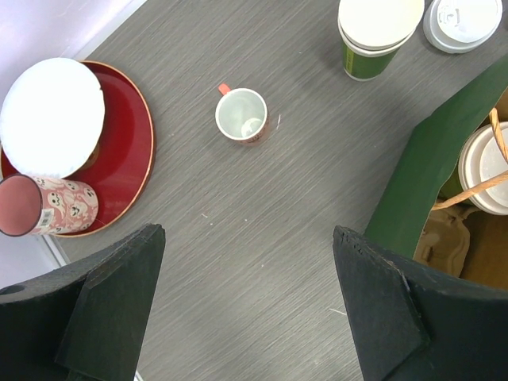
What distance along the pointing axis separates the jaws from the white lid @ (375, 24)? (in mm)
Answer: 275 mm
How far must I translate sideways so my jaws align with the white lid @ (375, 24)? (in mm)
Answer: Right: 138 mm
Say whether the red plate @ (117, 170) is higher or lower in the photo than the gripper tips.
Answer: Higher
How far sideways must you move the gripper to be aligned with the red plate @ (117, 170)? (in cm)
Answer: Left: 23 cm
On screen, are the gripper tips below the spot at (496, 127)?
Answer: Yes
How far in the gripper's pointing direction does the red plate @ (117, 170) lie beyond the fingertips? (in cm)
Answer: 29 cm
